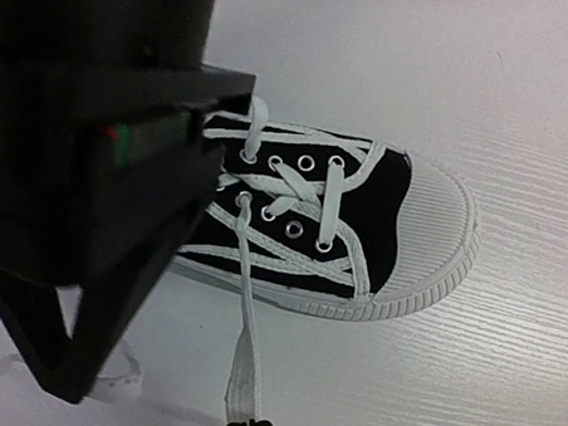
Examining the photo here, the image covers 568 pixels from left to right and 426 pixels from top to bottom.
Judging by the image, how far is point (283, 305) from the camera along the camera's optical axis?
0.235 m

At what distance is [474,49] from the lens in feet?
0.906

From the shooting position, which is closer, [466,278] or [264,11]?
[466,278]

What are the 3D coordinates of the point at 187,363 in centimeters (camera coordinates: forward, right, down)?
(23.4, -5.5, 8.8)

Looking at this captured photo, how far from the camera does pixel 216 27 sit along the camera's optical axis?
300 millimetres

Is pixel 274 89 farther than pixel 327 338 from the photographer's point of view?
Yes

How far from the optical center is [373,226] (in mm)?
205

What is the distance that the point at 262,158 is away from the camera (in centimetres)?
20.1

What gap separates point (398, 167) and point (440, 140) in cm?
6.5

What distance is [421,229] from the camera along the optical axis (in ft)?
0.678

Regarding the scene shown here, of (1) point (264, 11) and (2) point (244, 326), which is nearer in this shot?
(2) point (244, 326)

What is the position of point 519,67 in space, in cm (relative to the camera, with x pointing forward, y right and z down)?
(26.9, 17.3, -10.6)

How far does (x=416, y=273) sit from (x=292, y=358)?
0.083 meters

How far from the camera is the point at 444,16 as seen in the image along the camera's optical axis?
0.939 ft

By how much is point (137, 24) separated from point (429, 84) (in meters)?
0.249

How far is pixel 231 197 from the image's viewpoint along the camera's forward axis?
199 mm

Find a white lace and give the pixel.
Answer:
(243, 341)

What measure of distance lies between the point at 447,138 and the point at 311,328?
145 millimetres

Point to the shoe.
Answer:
[363,221]
